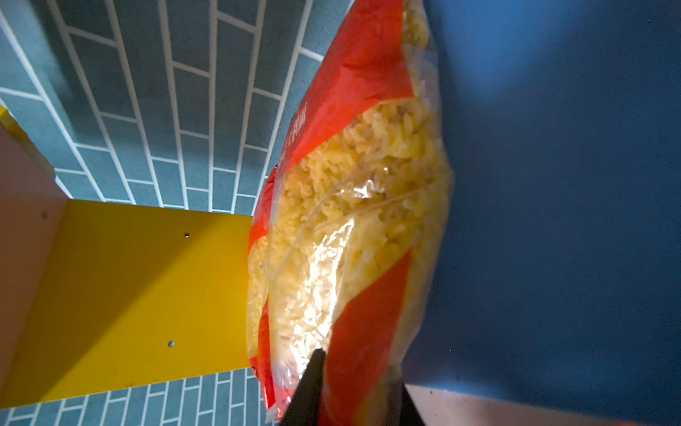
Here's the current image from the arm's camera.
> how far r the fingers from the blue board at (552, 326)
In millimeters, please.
69 mm.
